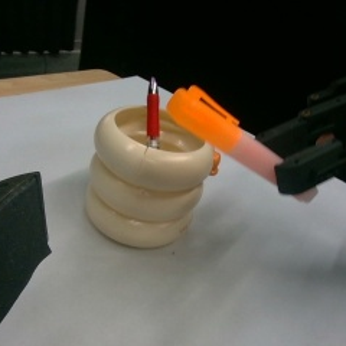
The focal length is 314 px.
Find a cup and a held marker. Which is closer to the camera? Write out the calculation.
Cup: pixel (147, 188), depth ~ 23.8 cm
Held marker: pixel (209, 120), depth ~ 16.0 cm
Compare the depths: 16.0 < 23.8
Closer to the camera: held marker
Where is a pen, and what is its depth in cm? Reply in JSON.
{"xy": [152, 114], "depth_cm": 28.2}
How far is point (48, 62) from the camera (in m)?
2.306
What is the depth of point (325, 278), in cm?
31.4
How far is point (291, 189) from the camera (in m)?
0.183
